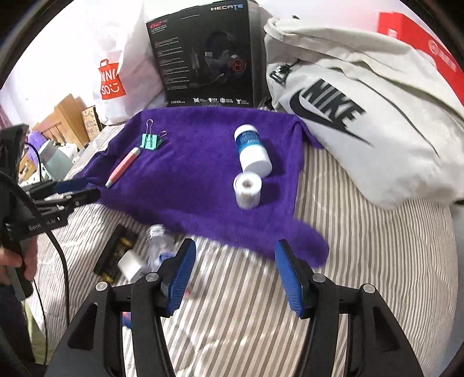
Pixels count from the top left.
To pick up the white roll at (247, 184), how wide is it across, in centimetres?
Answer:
2.7
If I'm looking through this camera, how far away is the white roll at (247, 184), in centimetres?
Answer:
19.4
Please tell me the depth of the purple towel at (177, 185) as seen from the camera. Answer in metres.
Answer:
0.234
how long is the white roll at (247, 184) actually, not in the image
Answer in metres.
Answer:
0.041
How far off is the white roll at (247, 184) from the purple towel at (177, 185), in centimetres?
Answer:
10.0
